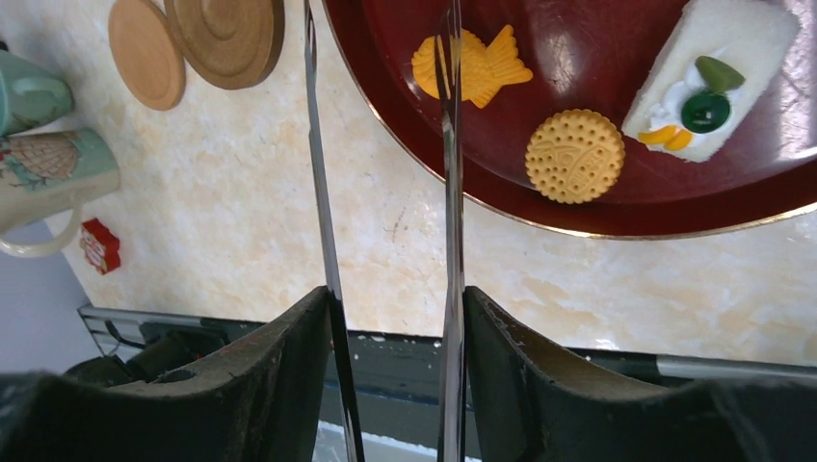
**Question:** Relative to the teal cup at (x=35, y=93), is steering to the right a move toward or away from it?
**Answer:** Away from

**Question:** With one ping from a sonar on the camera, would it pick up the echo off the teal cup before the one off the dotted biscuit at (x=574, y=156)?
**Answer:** No

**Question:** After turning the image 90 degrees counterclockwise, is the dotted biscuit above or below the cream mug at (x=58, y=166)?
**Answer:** Above

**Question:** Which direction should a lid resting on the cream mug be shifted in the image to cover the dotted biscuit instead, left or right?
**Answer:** Right

